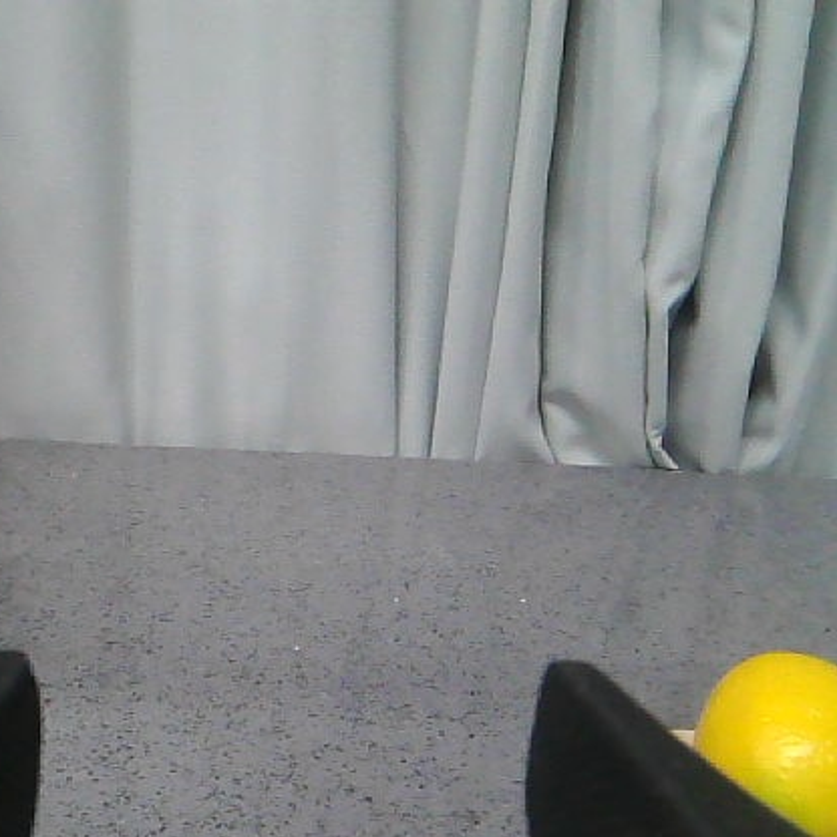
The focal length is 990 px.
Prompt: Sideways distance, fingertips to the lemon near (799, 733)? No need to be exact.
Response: Roughly 0.18 m to the right for the lemon near (799, 733).

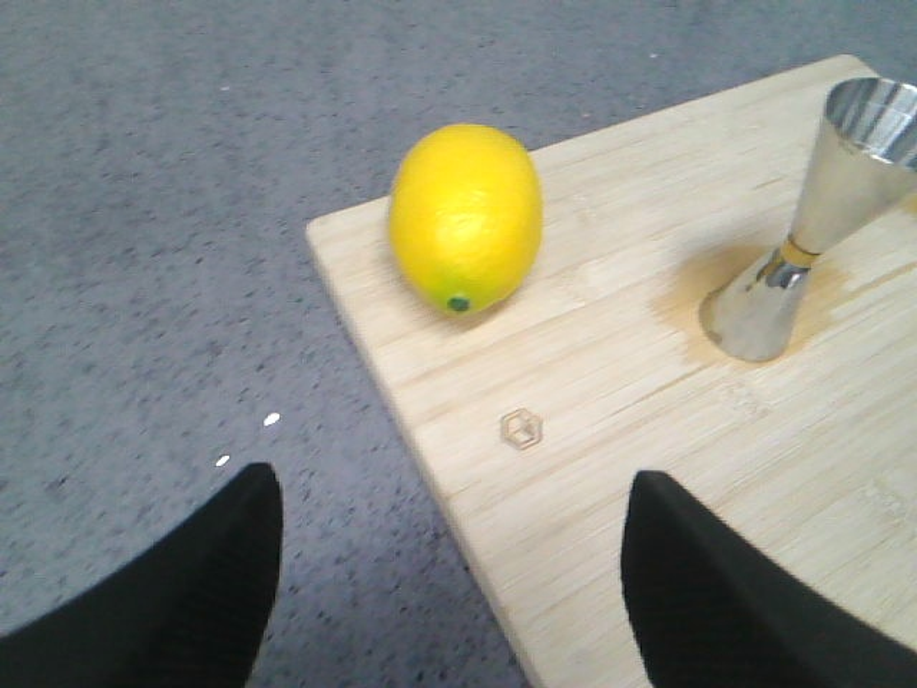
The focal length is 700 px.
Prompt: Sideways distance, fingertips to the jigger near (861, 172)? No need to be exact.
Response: Roughly 0.13 m to the right for the jigger near (861, 172).

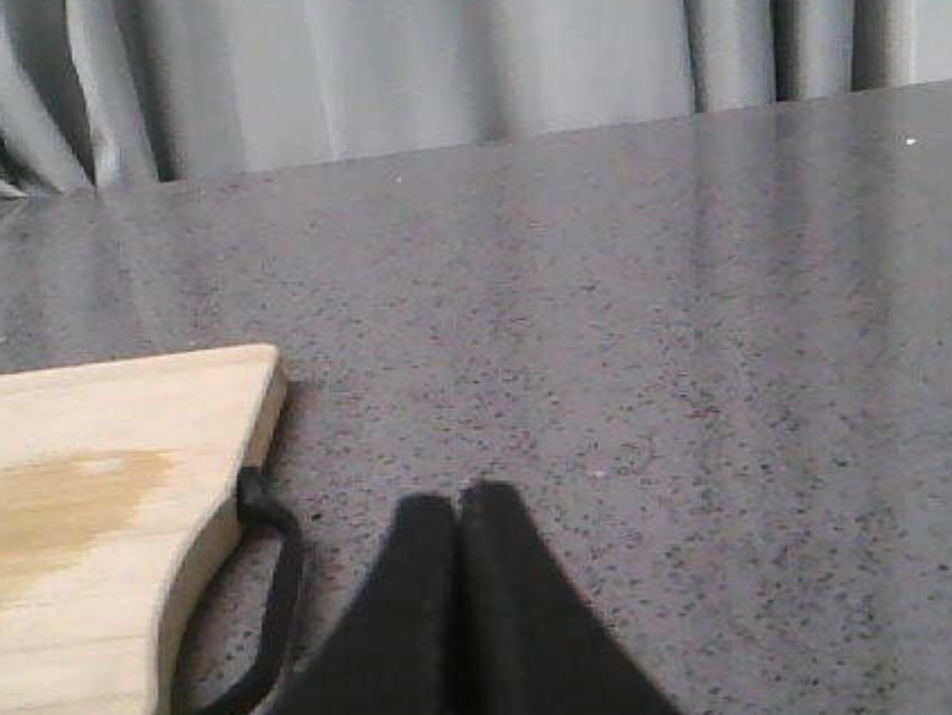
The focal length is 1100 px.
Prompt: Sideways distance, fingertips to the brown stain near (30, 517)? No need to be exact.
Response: Roughly 0.12 m to the left for the brown stain near (30, 517).

